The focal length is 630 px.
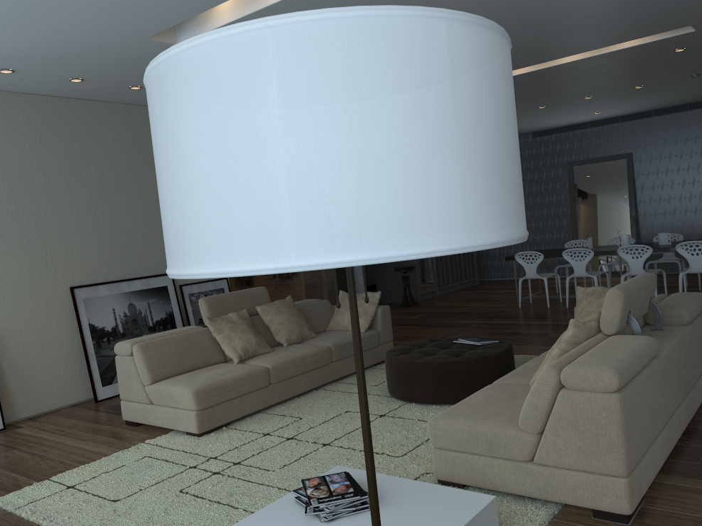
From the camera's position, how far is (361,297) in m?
6.48

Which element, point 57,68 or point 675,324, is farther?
point 57,68

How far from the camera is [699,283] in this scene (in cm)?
911

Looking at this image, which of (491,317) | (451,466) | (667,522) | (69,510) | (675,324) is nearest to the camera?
(667,522)

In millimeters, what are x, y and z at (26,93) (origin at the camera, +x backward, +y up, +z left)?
(-5882, 1588, 3040)

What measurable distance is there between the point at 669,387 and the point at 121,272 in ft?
17.2

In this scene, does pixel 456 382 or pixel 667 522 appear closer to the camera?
pixel 667 522

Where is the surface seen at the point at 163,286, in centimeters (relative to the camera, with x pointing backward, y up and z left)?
(-691, -26, 206)

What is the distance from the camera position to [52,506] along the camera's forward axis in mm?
3572

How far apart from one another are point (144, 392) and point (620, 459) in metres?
3.55

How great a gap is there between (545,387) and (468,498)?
24.1 inches

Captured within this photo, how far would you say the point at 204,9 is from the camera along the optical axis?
425 centimetres

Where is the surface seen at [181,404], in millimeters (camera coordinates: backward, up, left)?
(-4639, -1048, 1252)

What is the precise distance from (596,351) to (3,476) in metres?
3.87

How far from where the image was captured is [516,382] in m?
3.83

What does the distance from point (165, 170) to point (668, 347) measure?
10.6ft

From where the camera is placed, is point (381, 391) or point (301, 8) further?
point (381, 391)

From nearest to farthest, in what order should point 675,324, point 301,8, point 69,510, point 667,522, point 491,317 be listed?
point 667,522, point 69,510, point 675,324, point 301,8, point 491,317

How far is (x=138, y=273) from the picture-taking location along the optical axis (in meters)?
6.71

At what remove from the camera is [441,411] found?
15.1 ft

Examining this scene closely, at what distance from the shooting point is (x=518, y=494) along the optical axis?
9.95ft

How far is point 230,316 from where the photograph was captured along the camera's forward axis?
561 centimetres

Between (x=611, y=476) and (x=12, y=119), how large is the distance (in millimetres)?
5680
